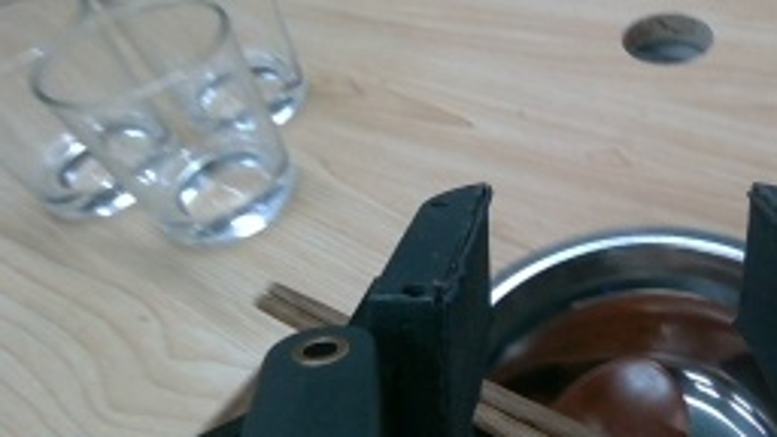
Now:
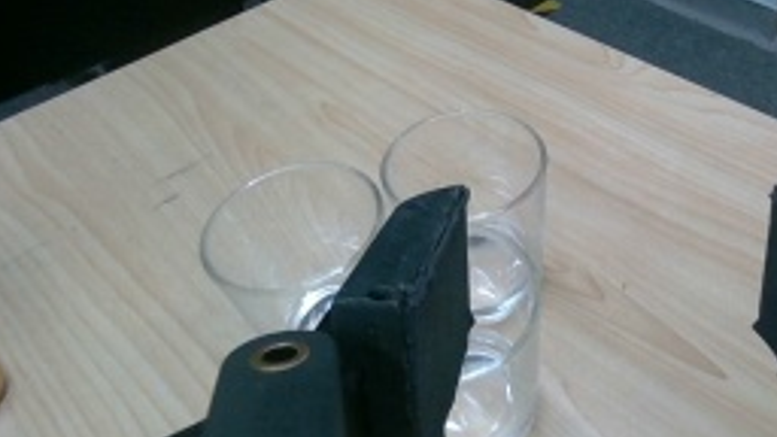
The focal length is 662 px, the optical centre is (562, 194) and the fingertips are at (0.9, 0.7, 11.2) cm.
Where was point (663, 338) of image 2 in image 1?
[416, 110]
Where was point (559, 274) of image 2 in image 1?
[323, 86]
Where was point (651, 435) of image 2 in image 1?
[401, 179]
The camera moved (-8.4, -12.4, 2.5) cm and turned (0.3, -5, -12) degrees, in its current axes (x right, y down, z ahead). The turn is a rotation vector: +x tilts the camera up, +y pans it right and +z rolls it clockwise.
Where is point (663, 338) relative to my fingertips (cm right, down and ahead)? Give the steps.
Match in image 1: (416, 110)
Lens distortion: small
With the camera's turn undone = (416, 110) rotated by (-0.3, 5, 12) degrees = (495, 93)
Shift in y = 93 - 338 = -245 px
Pixels from centre = 93 - 194 = -101 px
Depth = (focal length * move down - pixels from centre * move ahead) / shift = (662 * (-12.4) - (-101) * 2.5) / (-245) = (-8208.8 - (-252.5)) / (-245) = -7956.3 / (-245) = 32.5 cm
Right of the camera = (x - centre x) * depth / focal length = (663 - 562) * 32.5 / 662 = 5.0 cm
Down from the camera = (y - centre y) * depth / focal length = (338 - 194) * 32.5 / 662 = 7.1 cm
From the fingertips = (right, down, depth) - fingertips = (5.0, 7.1, 32.5) - (0.9, 0.7, 11.2) = (4.1, 6.4, 21.3) cm
Would closing now pinch that exact spot? no
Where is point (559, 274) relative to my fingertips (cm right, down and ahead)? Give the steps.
Match in image 1: (323, 86)
Lens distortion: small
With the camera's turn undone = (323, 86) rotated by (-0.3, 5, 12) degrees = (413, 52)
Shift in y = 52 - 274 = -222 px
Pixels from centre = 52 - 194 = -142 px
Depth = (focal length * move down - pixels from centre * move ahead) / shift = (662 * (-12.4) - (-142) * 2.5) / (-222) = (-8208.8 - (-355)) / (-222) = -7853.8 / (-222) = 35.4 cm
Right of the camera = (x - centre x) * depth / focal length = (559 - 562) * 35.4 / 662 = -0.2 cm
Down from the camera = (y - centre y) * depth / focal length = (274 - 194) * 35.4 / 662 = 4.3 cm
From the fingertips = (right, down, depth) - fingertips = (-0.2, 4.3, 35.4) - (0.9, 0.7, 11.2) = (-1.1, 3.6, 24.2) cm
Would closing now pinch that exact spot? no
